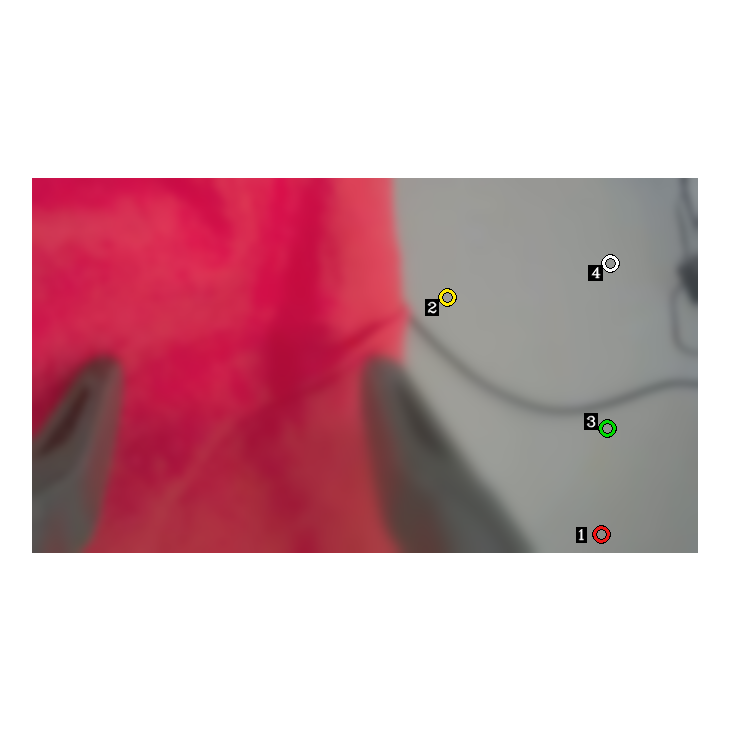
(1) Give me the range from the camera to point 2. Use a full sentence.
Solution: From the lens, point 2 is about 673 mm away.
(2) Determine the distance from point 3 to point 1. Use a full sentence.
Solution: Point 1 lies at a distance from point 3 of about 117 mm.
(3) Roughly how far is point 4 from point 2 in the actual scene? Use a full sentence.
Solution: The distance from point 4 to point 2 is 268 mm.
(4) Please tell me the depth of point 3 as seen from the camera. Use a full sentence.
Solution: In camera coordinates, point 3 has a depth of 768 mm.
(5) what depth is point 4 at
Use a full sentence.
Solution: Measured from the camera, point 4 is 821 mm away.
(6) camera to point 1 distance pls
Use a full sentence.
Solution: Relative to the camera, point 1 sits at a depth of 734 mm.
